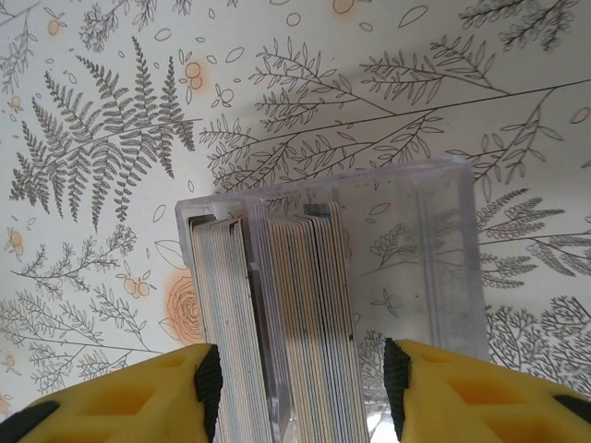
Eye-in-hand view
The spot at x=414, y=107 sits 14.2 cm from the camera.
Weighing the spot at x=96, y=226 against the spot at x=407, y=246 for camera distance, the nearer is the spot at x=407, y=246.
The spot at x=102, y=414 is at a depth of 6.1 cm.
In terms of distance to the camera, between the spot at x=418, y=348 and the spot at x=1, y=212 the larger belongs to the spot at x=1, y=212.
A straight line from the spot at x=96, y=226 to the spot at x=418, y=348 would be 20.1 cm long.
